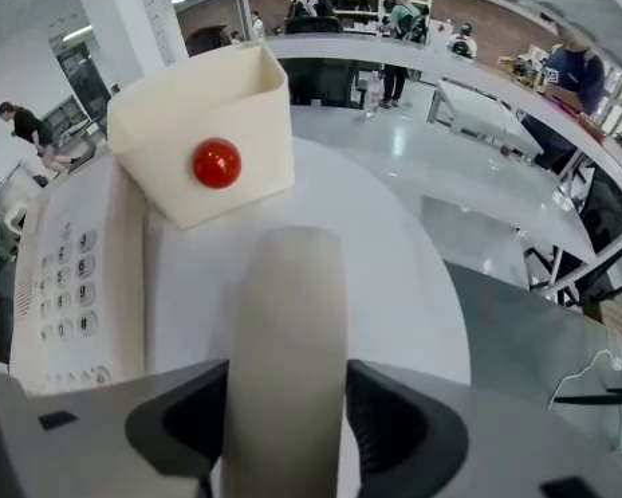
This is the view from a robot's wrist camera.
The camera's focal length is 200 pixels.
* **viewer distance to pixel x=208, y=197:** 6 inches.
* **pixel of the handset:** x=280, y=310
